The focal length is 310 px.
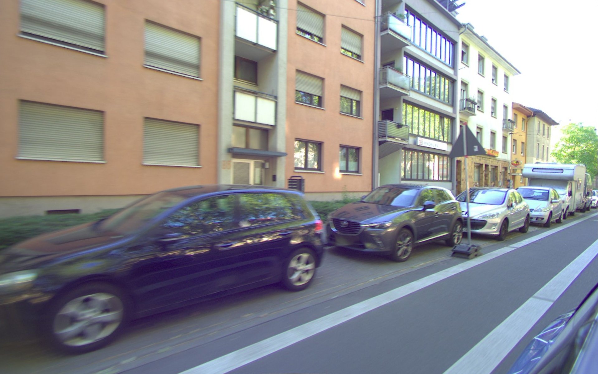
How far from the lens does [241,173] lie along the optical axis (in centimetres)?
1198

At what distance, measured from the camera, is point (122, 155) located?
900cm

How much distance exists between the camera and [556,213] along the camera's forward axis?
12.9 m

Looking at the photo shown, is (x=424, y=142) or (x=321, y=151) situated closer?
(x=321, y=151)

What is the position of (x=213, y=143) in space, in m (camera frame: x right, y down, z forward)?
(-2.85, -1.36, 10.85)

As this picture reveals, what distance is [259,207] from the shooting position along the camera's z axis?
5.01 metres

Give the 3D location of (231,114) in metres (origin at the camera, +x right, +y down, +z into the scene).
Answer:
(-2.25, -2.34, 10.97)

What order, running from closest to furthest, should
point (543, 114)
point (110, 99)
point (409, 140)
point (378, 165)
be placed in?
1. point (110, 99)
2. point (378, 165)
3. point (409, 140)
4. point (543, 114)

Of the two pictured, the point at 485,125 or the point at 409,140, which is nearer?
the point at 409,140

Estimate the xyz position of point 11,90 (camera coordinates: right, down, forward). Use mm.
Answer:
(-6803, -2140, 7434)

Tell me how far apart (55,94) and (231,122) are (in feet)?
17.3

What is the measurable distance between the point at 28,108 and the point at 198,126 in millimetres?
4427

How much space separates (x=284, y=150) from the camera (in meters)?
12.5

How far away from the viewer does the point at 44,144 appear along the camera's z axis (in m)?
7.99

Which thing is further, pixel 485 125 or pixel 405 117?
pixel 485 125

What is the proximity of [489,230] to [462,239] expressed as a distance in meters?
1.02

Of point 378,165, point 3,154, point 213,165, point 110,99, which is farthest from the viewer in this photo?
point 378,165

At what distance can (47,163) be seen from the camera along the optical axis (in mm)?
7920

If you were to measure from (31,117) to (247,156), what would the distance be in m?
6.44

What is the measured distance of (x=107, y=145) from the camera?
876 centimetres

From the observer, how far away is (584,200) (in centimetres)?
1858

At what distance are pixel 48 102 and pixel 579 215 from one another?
23972 millimetres

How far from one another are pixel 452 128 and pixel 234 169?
19317 mm
